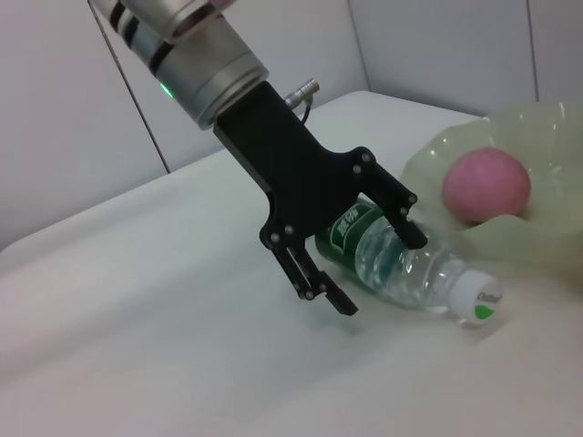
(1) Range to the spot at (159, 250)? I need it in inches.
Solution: 24.2 inches
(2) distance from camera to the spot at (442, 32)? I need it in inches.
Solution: 26.1 inches
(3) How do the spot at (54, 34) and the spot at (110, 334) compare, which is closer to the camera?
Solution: the spot at (110, 334)
